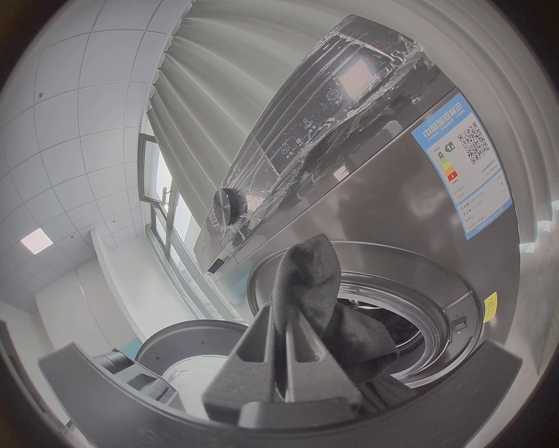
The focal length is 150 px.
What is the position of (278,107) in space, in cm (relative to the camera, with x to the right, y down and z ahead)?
(-0.2, -12.6, 13.9)

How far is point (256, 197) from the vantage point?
0.607 feet

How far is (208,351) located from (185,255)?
247.8cm

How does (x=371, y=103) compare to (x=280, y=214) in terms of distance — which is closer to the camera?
(x=371, y=103)

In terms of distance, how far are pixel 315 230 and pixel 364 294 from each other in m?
0.10

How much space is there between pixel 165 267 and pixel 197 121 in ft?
10.61

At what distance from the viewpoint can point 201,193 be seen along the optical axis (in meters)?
0.98

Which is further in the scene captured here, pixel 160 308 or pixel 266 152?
pixel 160 308

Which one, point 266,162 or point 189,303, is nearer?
point 266,162

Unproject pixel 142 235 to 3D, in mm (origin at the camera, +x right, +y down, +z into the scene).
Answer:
(-3233, 285, 2778)

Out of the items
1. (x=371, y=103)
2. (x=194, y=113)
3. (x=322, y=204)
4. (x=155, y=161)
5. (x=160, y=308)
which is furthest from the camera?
(x=160, y=308)

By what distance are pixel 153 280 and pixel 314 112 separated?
390.5 cm

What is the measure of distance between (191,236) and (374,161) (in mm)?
2383

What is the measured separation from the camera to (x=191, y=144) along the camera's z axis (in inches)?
34.66

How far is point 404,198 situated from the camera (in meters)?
0.11

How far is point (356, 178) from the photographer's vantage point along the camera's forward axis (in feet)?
0.40

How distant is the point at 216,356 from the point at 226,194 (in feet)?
1.21

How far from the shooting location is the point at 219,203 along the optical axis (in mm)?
226

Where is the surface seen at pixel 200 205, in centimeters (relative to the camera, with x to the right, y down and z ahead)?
(-59.0, -13.5, 103.2)

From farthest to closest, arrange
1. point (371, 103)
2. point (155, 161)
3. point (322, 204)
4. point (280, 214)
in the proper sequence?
point (155, 161), point (280, 214), point (322, 204), point (371, 103)

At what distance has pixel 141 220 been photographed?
8.206 ft

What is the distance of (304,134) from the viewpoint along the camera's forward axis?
12.8 cm

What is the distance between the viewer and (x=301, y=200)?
15.9 cm
